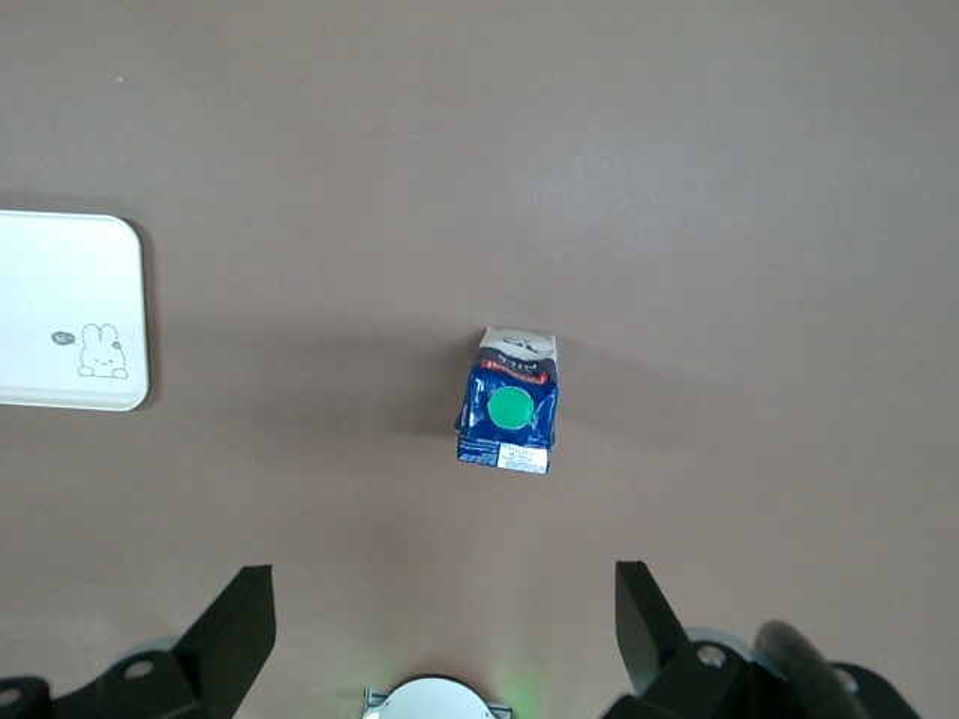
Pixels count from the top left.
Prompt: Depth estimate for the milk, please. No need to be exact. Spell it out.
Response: forty-four centimetres

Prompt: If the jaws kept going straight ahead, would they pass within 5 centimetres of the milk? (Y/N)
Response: Y

